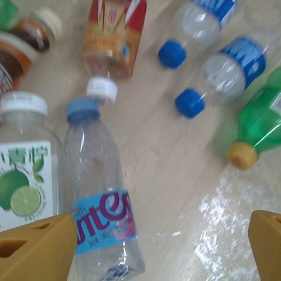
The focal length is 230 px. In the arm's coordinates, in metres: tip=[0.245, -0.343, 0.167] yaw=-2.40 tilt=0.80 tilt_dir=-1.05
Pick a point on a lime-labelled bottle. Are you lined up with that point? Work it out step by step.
Lime-labelled bottle: pixel (17, 170)
Spot straight below the gripper: (134, 218)
Offset right in the image ~ -0.095 m
Offset up in the image ~ 0.037 m
Image right, in the arm's axes = (cos(yaw), sin(yaw)) = (cos(-2.40), sin(-2.40)) = (-0.737, -0.675)
Image up, in the arm's axes = (-sin(yaw), cos(yaw)) = (0.675, -0.737)
Move = offset right * image right + offset up * image up = -0.095 * (-0.737, -0.675) + 0.037 * (0.675, -0.737) = (0.095, 0.037) m
New position = tip + move = (0.245, -0.343) + (0.095, 0.037) = (0.340, -0.306) m
Distance to move = sqrt(0.095**2 + 0.037**2) = 0.102 m
Lined up (within 0.02 m)? 0.102 >= 0.02, so no
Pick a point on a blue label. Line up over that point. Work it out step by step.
Blue label: pixel (99, 205)
Spot straight below the gripper: (134, 218)
Offset right in the image ~ -0.027 m
Offset up in the image ~ 0.009 m
Image right, in the arm's axes = (cos(yaw), sin(yaw)) = (cos(-2.40), sin(-2.40)) = (-0.737, -0.675)
Image up, in the arm's axes = (-sin(yaw), cos(yaw)) = (0.675, -0.737)
Move = offset right * image right + offset up * image up = -0.027 * (-0.737, -0.675) + 0.009 * (0.675, -0.737) = (0.026, 0.012) m
New position = tip + move = (0.245, -0.343) + (0.026, 0.012) = (0.271, -0.331) m
Distance to move = sqrt(0.026**2 + 0.012**2) = 0.029 m
Lined up to begin with (within 0.02 m)? 0.029 >= 0.02, so no
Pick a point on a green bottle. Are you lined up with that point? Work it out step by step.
Green bottle: pixel (275, 108)
Spot straight below the gripper: (134, 218)
Offset right in the image ~ 0.146 m
Offset up in the image ~ 0.110 m
Image right, in the arm's axes = (cos(yaw), sin(yaw)) = (cos(-2.40), sin(-2.40)) = (-0.737, -0.675)
Image up, in the arm's axes = (-sin(yaw), cos(yaw)) = (0.675, -0.737)
Move = offset right * image right + offset up * image up = 0.146 * (-0.737, -0.675) + 0.110 * (0.675, -0.737) = (-0.033, -0.180) m
New position = tip + move = (0.245, -0.343) + (-0.033, -0.180) = (0.212, -0.523) m
Distance to move = sqrt((-0.033)**2 + (-0.180)**2) = 0.183 m
Lined up (within 0.02 m)? 0.183 >= 0.02, so no
